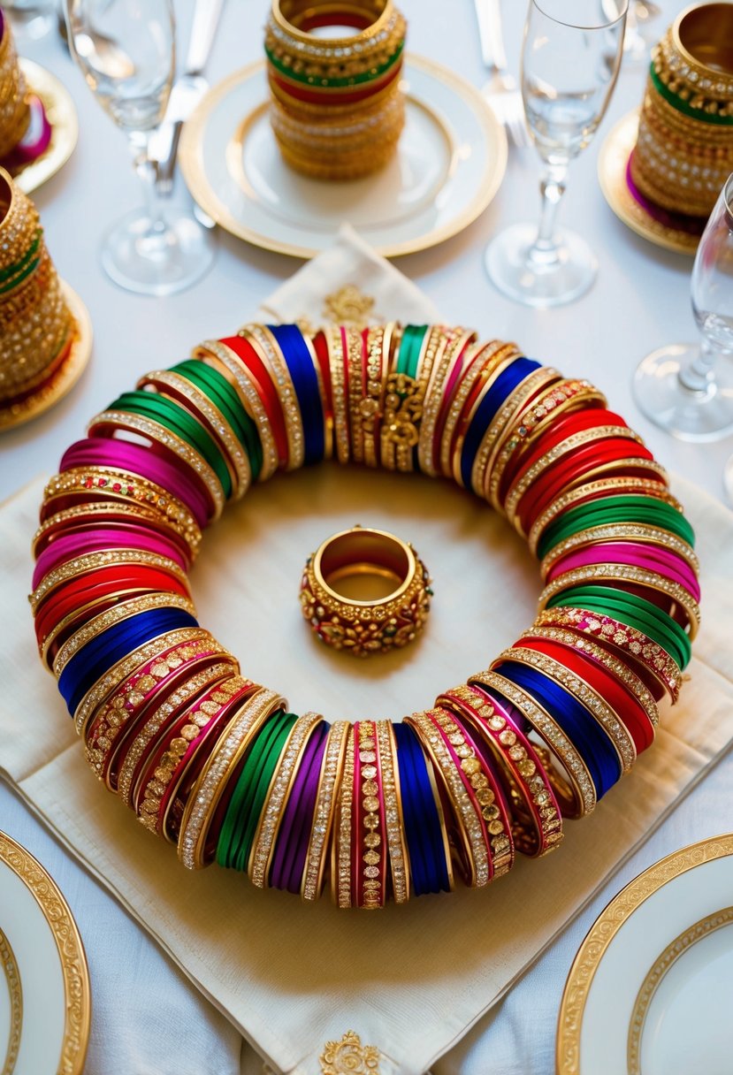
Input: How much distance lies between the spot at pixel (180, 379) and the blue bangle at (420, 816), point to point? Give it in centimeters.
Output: 22
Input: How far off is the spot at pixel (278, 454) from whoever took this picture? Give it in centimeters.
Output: 80
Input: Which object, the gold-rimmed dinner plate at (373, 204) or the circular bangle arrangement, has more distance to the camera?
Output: gold-rimmed dinner plate
